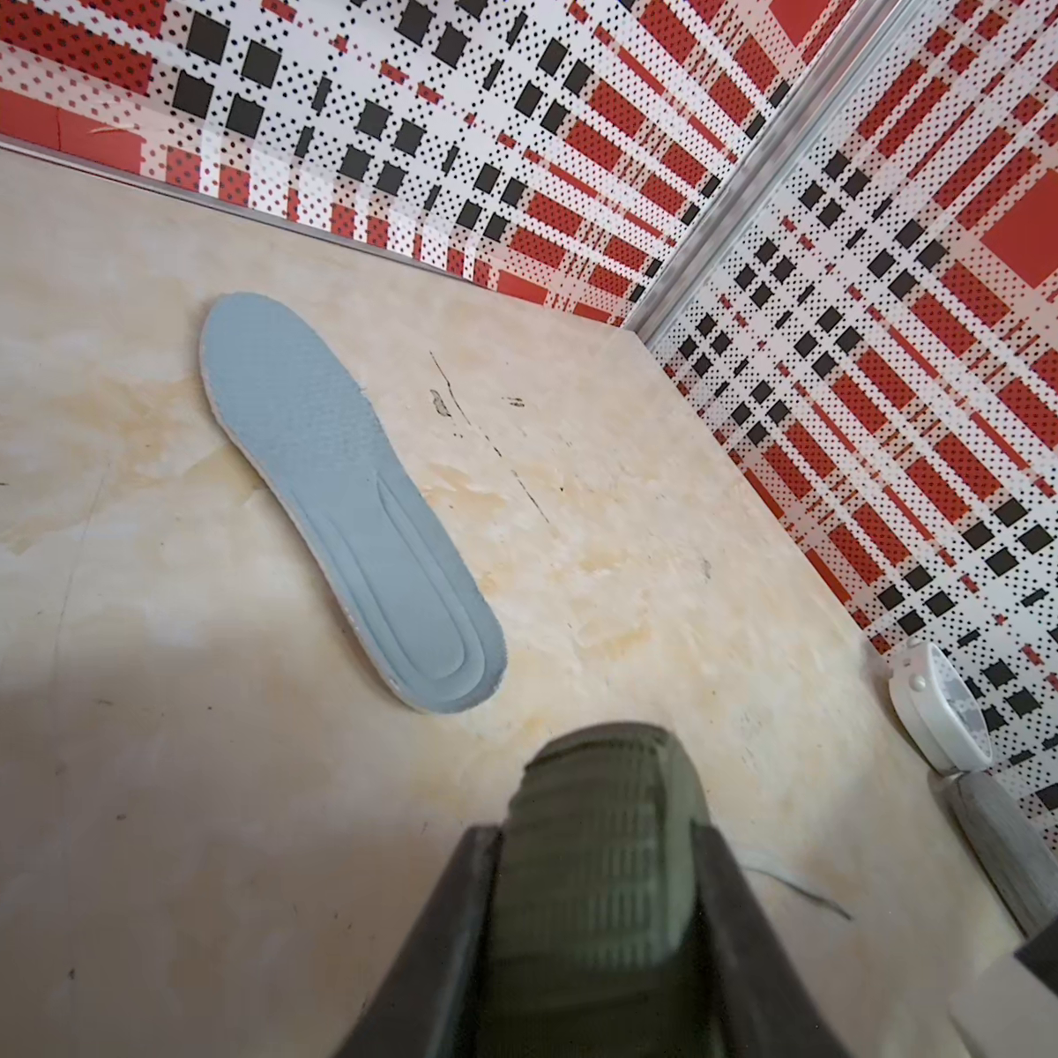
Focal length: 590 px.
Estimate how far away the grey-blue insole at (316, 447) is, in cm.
28.7
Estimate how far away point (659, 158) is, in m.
0.595
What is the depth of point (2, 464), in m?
0.202
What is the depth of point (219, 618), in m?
0.216
